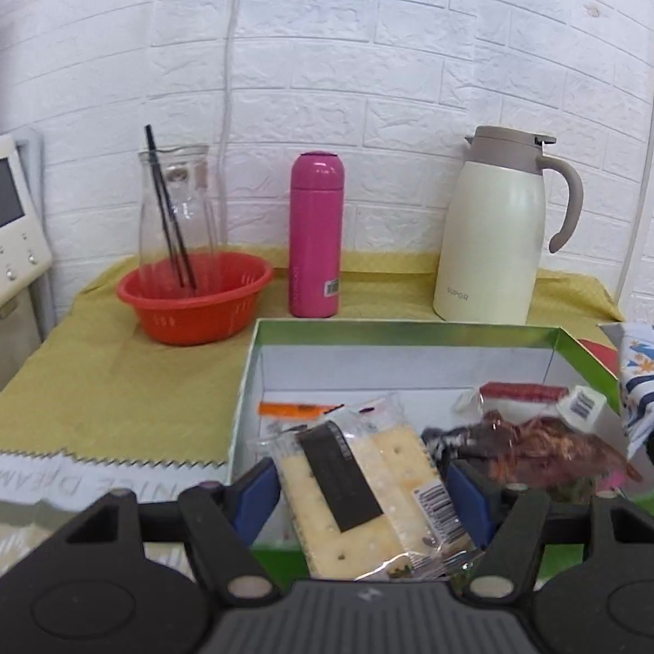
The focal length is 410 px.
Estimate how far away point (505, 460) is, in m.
0.219
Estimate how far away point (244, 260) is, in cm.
49.5
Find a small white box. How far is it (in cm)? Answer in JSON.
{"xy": [583, 406], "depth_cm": 28.2}
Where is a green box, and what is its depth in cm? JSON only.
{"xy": [404, 333], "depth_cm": 34.1}
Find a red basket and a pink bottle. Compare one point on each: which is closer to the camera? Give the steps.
Red basket: at (194, 300), depth ≈ 36.1 cm
Pink bottle: at (315, 235), depth ≈ 45.1 cm
Compare the depths: 36.1 < 45.1
Answer: red basket
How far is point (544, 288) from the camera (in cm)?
60.1
